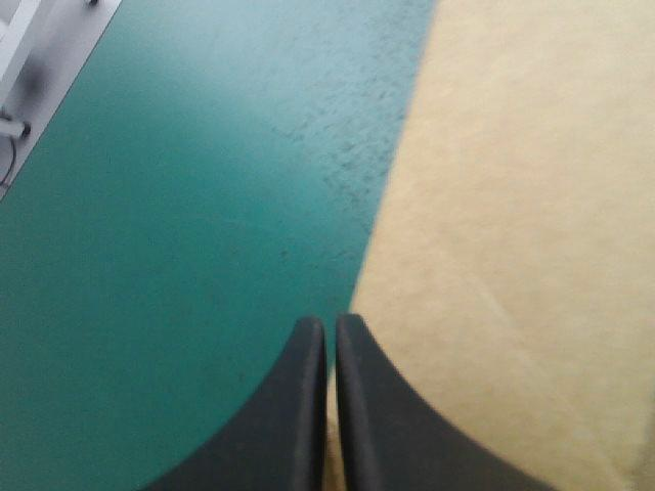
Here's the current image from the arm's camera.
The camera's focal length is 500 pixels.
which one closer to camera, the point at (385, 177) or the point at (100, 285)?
point at (385, 177)
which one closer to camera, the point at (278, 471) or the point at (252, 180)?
point at (278, 471)
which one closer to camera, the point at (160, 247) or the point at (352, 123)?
point at (352, 123)
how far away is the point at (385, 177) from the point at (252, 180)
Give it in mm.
123
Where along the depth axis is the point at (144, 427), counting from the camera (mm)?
462
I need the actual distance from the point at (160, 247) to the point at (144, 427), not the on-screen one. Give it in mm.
163
